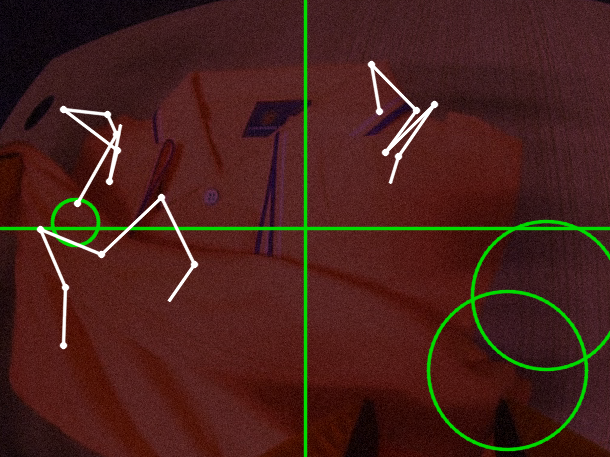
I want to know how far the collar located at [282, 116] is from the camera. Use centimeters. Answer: 22.7 cm
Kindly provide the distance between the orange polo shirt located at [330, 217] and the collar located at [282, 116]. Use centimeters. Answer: 8.9 cm
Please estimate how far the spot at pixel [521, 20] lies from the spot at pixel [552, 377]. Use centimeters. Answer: 28.6 cm
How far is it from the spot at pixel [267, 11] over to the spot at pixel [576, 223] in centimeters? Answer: 32.9 cm
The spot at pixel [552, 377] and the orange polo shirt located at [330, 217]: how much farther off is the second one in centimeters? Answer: 5.7 cm
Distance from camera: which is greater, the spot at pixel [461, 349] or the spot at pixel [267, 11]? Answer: the spot at pixel [267, 11]
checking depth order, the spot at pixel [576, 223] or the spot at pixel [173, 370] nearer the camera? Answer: the spot at pixel [576, 223]
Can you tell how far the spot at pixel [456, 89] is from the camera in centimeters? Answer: 20.8 cm
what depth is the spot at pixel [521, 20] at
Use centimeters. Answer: 22.7 cm
